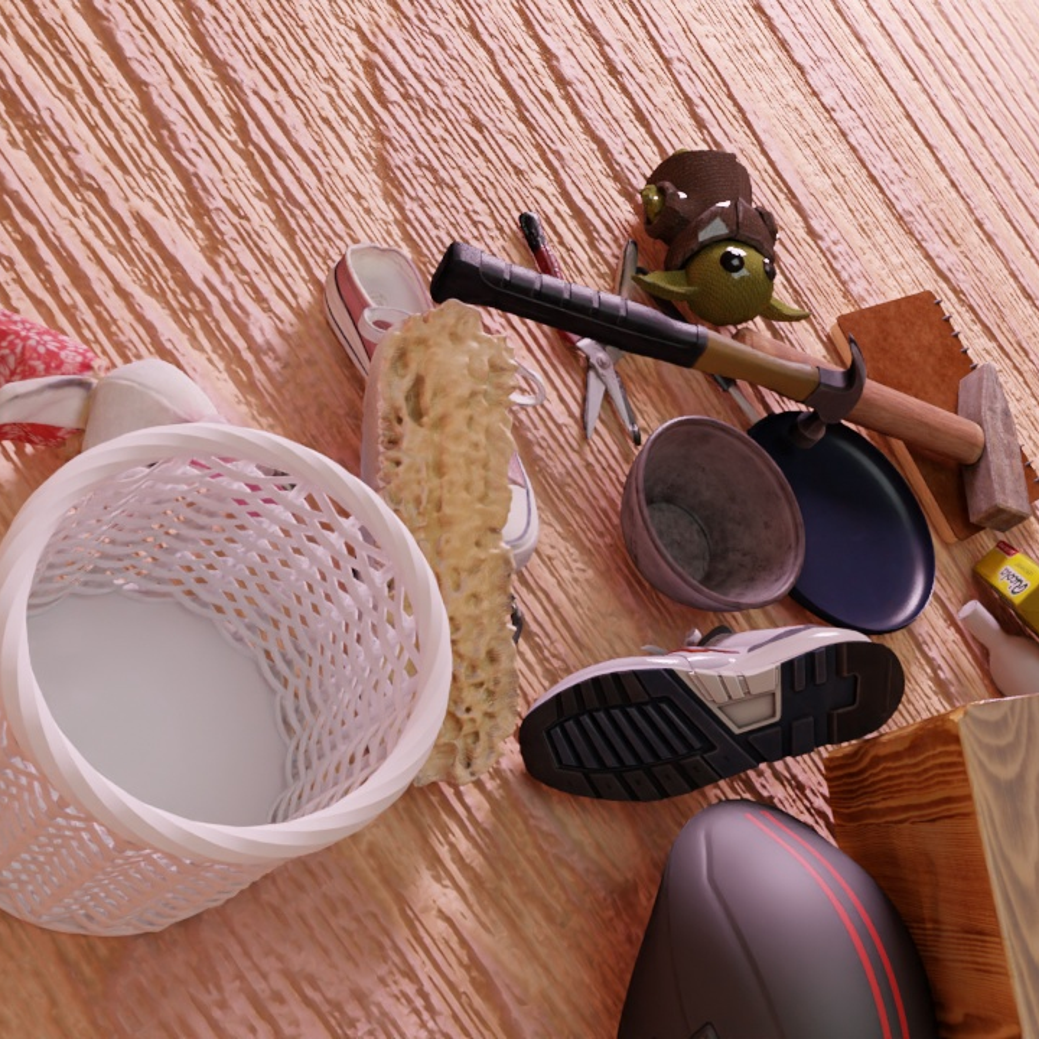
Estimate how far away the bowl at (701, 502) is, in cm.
93.3
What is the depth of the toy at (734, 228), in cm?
106.3
